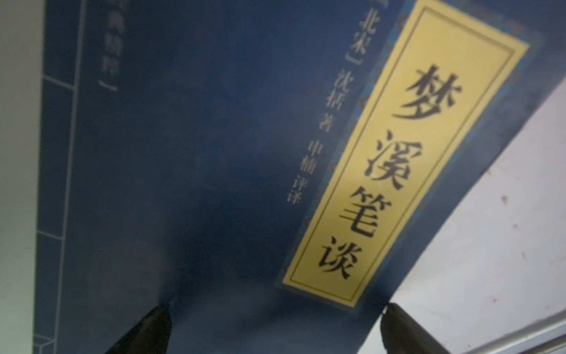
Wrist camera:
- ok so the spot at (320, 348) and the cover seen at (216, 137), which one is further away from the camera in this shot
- the spot at (320, 348)
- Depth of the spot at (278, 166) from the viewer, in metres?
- 0.082 m
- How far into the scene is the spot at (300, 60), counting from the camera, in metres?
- 0.068 m
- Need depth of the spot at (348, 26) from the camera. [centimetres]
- 6.4 cm
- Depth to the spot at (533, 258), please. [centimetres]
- 10.8 cm
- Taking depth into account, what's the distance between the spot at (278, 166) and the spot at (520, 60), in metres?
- 0.071 m
